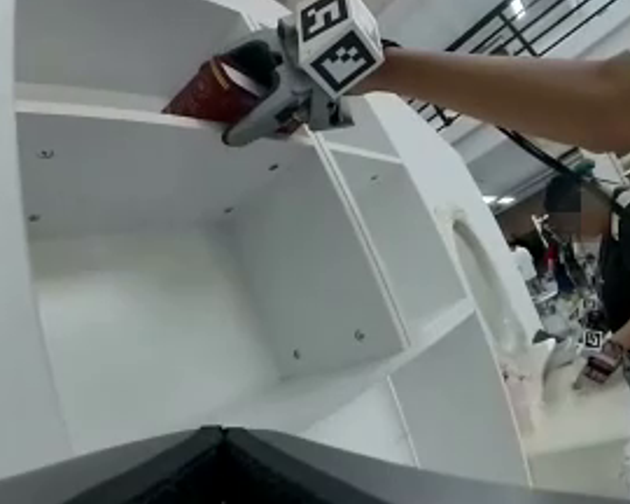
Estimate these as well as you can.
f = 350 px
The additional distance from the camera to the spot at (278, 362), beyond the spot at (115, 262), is 135 millimetres.
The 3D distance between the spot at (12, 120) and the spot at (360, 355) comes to 481 millimetres.
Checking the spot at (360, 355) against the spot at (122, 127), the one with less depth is the spot at (122, 127).
